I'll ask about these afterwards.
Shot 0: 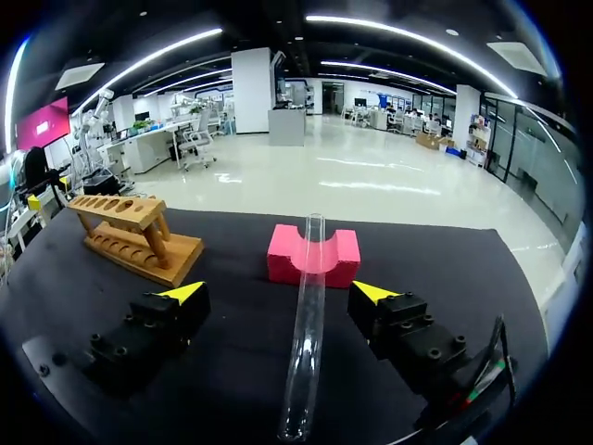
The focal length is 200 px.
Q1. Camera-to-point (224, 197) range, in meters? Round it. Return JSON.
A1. {"result_m": 2.04}

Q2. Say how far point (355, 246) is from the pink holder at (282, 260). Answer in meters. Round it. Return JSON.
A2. {"result_m": 0.07}

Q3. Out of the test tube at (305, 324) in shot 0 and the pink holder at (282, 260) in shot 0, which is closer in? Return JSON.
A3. {"result": "test tube"}

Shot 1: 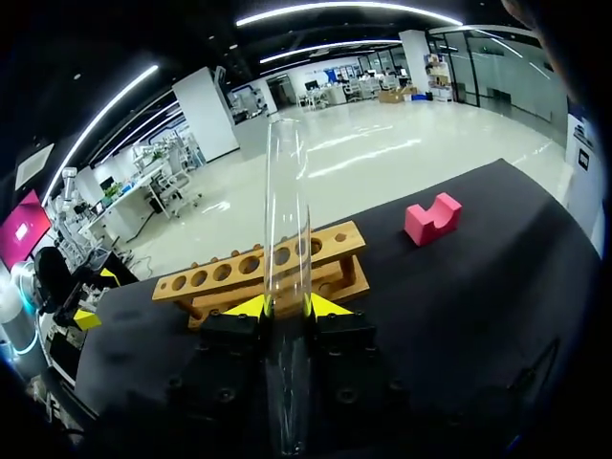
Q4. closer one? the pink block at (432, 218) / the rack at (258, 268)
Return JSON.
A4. {"result": "rack"}

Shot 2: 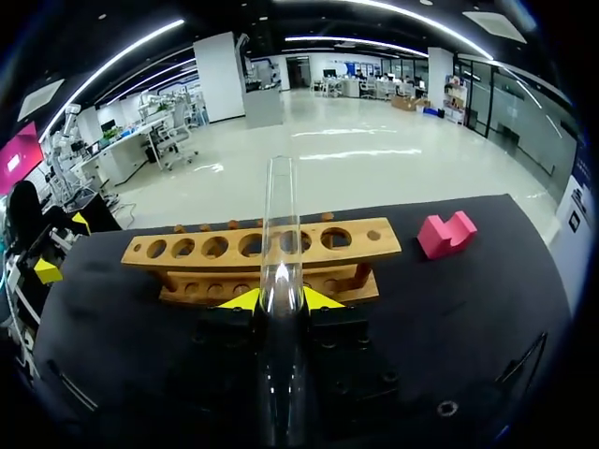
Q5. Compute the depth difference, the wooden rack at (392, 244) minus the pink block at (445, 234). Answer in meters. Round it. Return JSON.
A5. {"result_m": -0.05}

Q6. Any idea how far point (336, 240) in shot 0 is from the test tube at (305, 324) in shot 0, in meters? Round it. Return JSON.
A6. {"result_m": 0.08}

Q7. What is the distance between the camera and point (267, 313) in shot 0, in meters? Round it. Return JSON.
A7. {"result_m": 0.15}

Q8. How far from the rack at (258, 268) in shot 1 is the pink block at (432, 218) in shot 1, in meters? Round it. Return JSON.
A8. {"result_m": 0.21}

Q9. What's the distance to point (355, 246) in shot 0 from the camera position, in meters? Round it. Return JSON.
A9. {"result_m": 0.16}

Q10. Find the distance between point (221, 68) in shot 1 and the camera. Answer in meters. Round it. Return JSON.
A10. {"result_m": 3.70}

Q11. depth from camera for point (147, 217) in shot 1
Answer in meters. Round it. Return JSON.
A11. {"result_m": 3.18}

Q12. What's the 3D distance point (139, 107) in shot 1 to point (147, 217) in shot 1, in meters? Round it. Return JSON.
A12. {"result_m": 2.99}

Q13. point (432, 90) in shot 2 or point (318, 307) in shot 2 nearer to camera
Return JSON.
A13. {"result": "point (318, 307) in shot 2"}

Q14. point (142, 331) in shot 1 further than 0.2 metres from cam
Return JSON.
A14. {"result": true}

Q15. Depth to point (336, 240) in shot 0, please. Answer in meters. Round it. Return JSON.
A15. {"result_m": 0.17}

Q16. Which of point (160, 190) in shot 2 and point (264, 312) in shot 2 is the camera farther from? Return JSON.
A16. {"result": "point (160, 190) in shot 2"}

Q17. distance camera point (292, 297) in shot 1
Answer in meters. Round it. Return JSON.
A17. {"result_m": 0.09}

